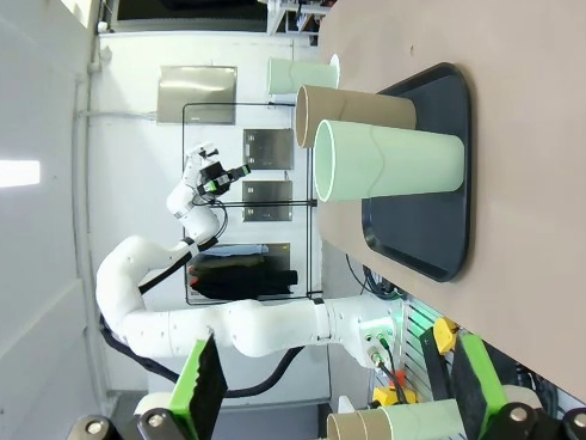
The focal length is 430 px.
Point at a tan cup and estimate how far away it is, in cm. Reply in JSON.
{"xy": [319, 103], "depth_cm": 53.9}
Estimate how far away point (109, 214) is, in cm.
396.0
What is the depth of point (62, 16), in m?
2.889
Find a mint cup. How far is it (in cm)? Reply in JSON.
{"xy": [364, 160], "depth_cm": 42.4}
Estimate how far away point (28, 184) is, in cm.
263.3
